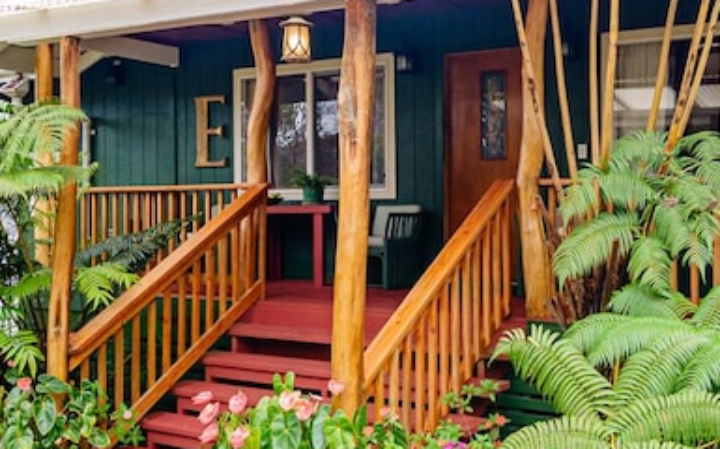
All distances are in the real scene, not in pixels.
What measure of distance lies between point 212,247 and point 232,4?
1748 mm

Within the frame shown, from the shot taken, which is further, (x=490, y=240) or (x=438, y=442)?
(x=490, y=240)

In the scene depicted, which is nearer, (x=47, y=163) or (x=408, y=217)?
(x=47, y=163)

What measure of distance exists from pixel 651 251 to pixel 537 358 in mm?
800

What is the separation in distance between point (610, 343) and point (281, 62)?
4.90 m

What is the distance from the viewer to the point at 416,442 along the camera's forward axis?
3.78m

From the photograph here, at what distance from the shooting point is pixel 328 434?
11.6 ft

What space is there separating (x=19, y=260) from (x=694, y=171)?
3937mm

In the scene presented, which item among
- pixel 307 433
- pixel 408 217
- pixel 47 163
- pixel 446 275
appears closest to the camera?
pixel 307 433

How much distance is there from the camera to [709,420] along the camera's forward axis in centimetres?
289

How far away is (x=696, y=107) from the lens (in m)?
5.69

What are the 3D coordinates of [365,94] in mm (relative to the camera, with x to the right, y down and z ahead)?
(28, -620, 4019)

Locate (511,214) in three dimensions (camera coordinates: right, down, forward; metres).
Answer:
(0.90, -0.06, 5.00)

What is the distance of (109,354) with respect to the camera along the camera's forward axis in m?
6.16

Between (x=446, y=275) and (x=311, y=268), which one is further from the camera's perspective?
(x=311, y=268)

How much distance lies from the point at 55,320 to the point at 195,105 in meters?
3.57

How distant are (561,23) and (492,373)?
283 cm

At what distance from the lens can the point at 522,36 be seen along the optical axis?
4.32 m

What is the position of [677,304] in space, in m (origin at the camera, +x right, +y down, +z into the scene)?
(1.45, 0.36, 3.81)

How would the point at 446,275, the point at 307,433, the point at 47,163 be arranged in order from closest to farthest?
the point at 307,433
the point at 446,275
the point at 47,163

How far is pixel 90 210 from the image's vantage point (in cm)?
695

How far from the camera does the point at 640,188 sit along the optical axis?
3.89 m

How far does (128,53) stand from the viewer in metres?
7.04
